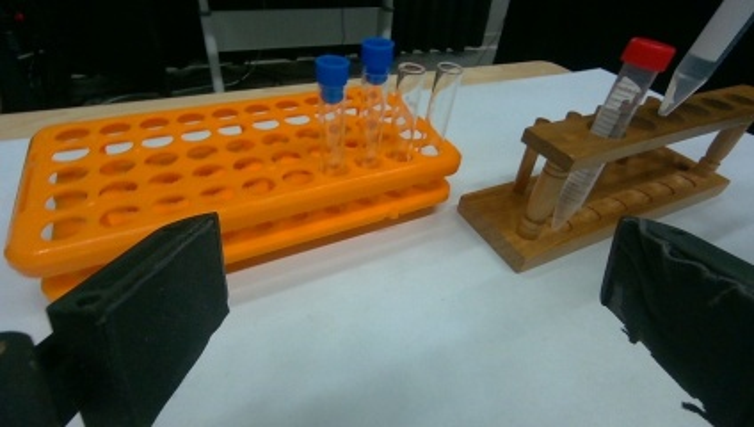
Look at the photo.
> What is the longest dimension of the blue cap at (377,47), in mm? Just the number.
22
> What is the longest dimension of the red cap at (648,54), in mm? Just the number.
21
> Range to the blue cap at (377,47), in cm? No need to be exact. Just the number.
19
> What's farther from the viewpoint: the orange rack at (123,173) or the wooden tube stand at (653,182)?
wooden tube stand
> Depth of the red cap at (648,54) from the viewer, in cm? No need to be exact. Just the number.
19
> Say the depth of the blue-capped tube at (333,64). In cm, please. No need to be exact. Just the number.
19
